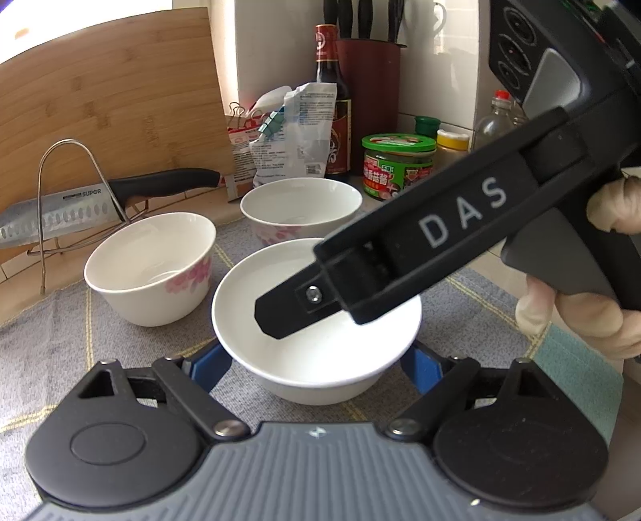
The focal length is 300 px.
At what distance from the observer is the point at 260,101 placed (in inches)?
15.05

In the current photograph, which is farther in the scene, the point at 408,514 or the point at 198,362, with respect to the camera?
the point at 198,362

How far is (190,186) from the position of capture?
301 millimetres

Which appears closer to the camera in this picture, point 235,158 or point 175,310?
point 175,310

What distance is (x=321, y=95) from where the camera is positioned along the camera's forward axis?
346 millimetres

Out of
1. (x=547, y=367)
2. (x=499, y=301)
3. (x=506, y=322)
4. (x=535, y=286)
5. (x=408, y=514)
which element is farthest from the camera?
(x=499, y=301)

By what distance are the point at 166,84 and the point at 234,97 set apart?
0.477 feet

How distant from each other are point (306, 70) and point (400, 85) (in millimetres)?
162

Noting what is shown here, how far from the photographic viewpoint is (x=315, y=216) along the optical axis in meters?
0.31

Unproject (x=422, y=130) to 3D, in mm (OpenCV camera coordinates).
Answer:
(158, -208, 394)

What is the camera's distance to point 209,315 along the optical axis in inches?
8.63

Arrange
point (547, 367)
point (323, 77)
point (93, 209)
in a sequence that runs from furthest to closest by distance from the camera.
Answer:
point (323, 77), point (93, 209), point (547, 367)

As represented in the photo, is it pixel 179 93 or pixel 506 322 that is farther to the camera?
pixel 179 93

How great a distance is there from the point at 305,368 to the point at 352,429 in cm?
9.7

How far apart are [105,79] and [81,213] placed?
0.16 meters

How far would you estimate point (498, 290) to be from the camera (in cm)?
23.7

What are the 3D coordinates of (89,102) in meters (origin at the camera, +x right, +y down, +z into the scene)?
(-0.256, -0.188, 0.222)

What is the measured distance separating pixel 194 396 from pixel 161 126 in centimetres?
32.5

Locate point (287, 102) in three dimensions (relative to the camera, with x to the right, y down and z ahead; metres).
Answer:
(-0.038, -0.213, 0.338)

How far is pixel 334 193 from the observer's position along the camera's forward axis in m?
0.30

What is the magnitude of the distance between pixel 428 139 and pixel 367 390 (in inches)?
13.76

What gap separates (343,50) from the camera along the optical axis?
0.35 meters

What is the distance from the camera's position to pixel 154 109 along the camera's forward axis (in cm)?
27.2
